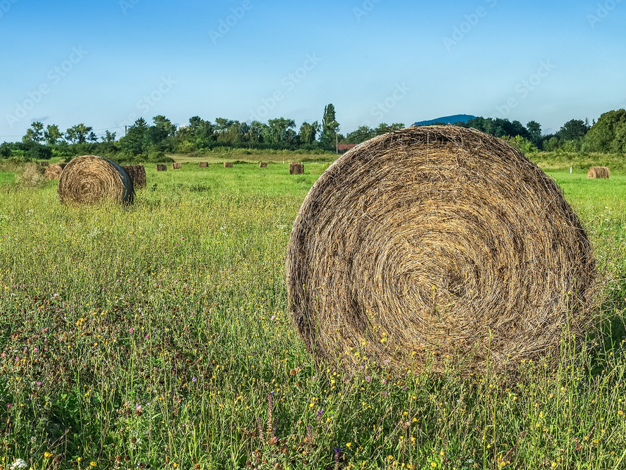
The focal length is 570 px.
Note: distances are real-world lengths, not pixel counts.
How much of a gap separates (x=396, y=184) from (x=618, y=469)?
2564 millimetres

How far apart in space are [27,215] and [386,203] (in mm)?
9802

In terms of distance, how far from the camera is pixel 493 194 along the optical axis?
453 centimetres

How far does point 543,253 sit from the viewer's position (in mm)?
4428

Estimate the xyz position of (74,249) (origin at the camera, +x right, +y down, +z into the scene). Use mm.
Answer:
(-3415, 212, 8198)

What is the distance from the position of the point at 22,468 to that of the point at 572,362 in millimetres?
3533

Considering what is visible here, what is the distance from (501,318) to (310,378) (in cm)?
161

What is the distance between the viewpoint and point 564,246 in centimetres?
437

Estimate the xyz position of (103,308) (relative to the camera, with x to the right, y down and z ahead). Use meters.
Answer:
(-2.09, 0.74, 5.70)

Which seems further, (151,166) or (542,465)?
(151,166)

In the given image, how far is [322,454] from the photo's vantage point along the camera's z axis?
3.46 metres

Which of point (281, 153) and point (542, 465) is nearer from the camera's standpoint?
point (542, 465)

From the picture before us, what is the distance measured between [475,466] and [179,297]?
3510 mm

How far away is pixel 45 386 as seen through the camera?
3.93 meters

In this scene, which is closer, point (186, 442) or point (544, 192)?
point (186, 442)

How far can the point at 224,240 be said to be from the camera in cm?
928

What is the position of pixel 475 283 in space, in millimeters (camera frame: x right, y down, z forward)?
(1337, 399, 4645)

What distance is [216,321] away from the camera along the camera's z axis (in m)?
5.40

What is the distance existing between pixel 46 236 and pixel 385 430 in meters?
7.26

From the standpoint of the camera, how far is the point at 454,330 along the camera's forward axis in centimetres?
469

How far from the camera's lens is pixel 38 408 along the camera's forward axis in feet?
11.9

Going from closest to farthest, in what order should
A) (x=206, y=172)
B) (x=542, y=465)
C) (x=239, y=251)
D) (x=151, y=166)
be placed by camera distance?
(x=542, y=465), (x=239, y=251), (x=206, y=172), (x=151, y=166)

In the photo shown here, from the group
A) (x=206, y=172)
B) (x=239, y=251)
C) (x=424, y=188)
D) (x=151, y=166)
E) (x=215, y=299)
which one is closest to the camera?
(x=424, y=188)
